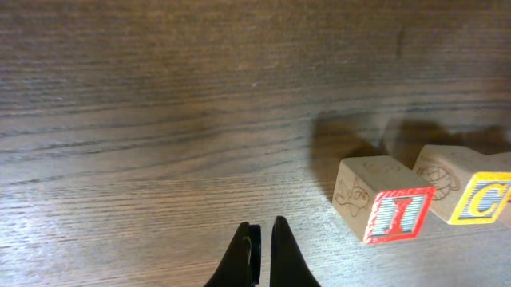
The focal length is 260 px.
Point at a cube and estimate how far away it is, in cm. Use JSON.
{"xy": [382, 198], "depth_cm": 10.7}
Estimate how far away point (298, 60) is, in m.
0.11
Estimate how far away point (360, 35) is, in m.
0.11
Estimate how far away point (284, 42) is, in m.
0.10
